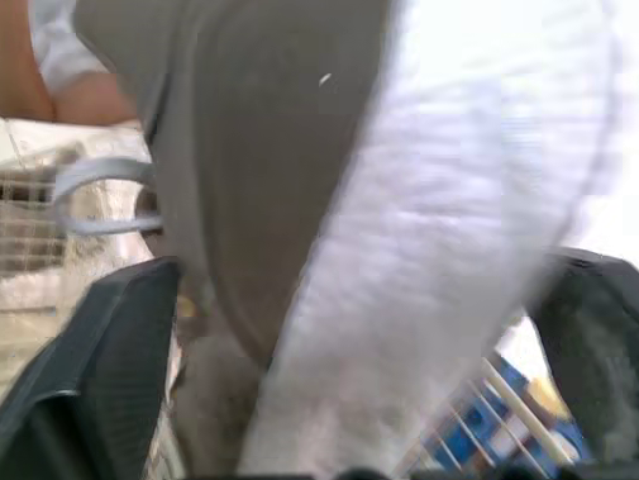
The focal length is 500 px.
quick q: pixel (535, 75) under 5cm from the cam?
No.

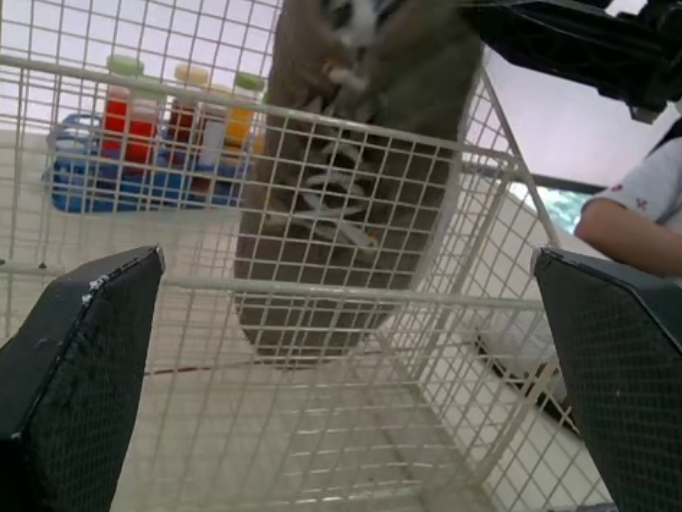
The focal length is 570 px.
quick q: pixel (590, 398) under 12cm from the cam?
Yes.

